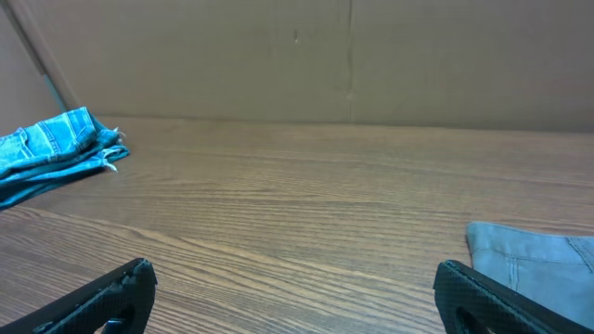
Query: What forward advance puts the fingertips level with the jeans at pixel x=541, y=263? I need it in centimeters. Answer in a sentence.
Result: It's 14.6 cm.
Query: I'm aiming for the jeans at pixel x=541, y=263: left or right from here? Tell me briefly.
Result: Right, no doubt.
